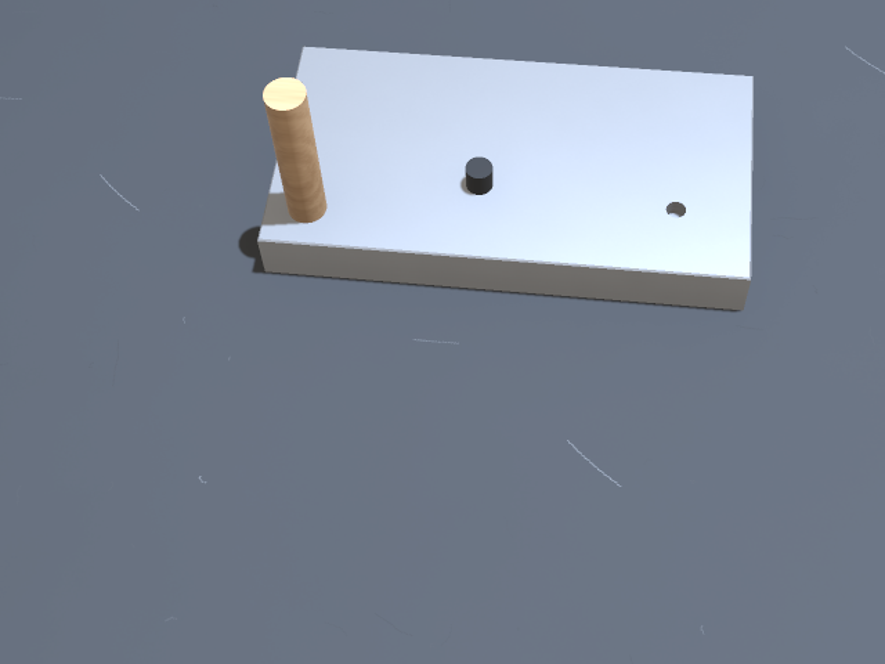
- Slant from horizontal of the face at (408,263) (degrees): 90
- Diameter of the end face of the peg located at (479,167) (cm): 0.8
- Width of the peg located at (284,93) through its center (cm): 1.1
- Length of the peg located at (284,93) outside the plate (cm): 4.9
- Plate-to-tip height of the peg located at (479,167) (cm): 0.8
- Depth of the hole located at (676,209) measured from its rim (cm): 0.6
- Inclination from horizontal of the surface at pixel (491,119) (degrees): 0
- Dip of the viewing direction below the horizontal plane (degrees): 58
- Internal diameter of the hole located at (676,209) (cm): 0.6
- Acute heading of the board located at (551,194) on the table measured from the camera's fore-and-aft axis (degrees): 79
